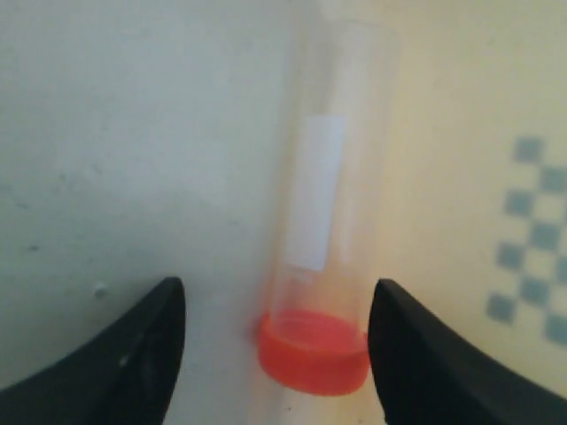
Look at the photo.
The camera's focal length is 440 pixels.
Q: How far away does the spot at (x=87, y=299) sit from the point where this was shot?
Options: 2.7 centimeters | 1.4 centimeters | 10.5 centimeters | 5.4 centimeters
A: 10.5 centimeters
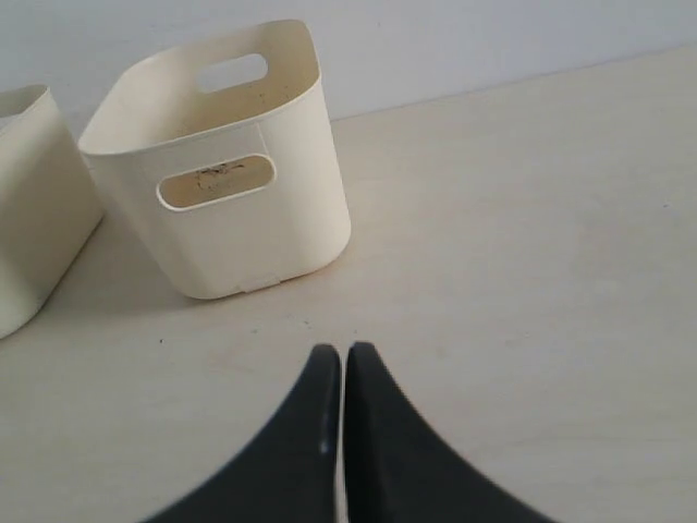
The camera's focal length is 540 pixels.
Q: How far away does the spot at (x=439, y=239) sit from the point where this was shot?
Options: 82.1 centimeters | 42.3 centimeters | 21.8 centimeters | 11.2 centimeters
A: 42.3 centimeters
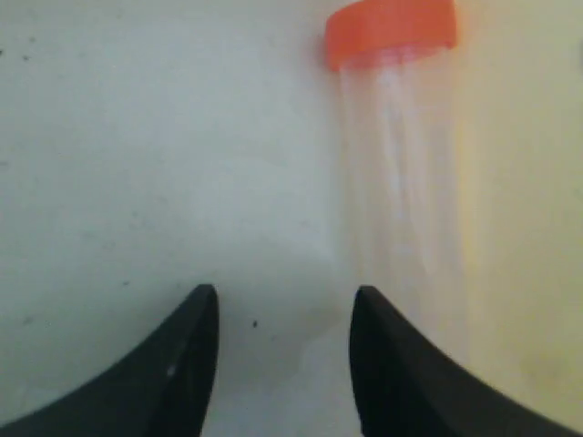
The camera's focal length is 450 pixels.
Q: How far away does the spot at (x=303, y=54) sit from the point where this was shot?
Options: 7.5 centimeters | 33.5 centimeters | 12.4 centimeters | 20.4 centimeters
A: 12.4 centimeters
